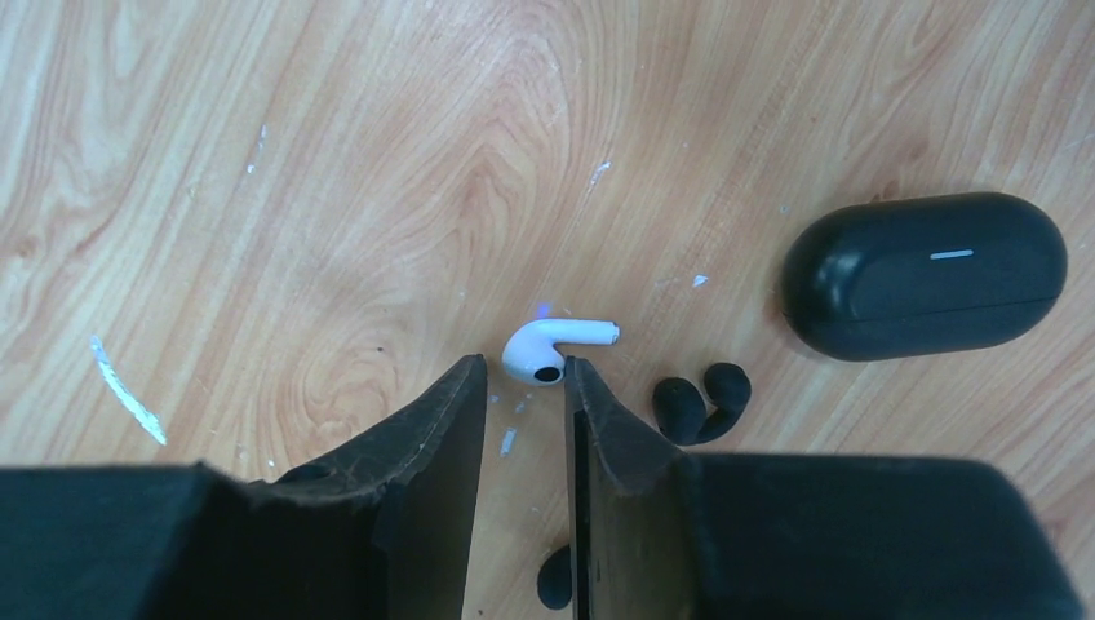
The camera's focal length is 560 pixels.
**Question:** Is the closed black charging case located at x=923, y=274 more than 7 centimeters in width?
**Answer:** No

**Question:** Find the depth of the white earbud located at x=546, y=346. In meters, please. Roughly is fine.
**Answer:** Close to 0.15 meters.

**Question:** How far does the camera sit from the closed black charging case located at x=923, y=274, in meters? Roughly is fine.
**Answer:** Close to 0.13 meters.

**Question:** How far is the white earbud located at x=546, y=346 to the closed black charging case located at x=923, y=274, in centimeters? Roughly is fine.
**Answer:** Estimated: 9 centimeters.

